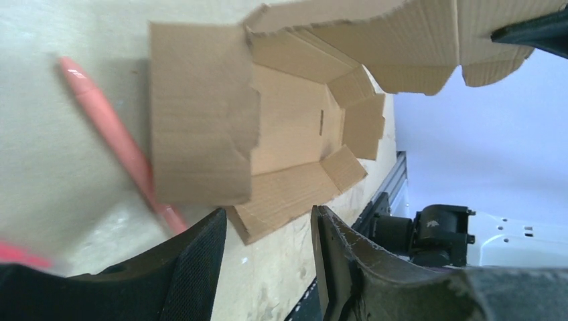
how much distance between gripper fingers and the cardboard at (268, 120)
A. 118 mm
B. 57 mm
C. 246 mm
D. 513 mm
A.
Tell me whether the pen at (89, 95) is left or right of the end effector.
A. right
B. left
B.
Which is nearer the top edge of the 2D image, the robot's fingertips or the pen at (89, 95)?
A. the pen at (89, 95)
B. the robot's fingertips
A.
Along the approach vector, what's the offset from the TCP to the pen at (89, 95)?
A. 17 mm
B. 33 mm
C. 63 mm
B.
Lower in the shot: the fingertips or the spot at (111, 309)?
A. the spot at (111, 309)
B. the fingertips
A.
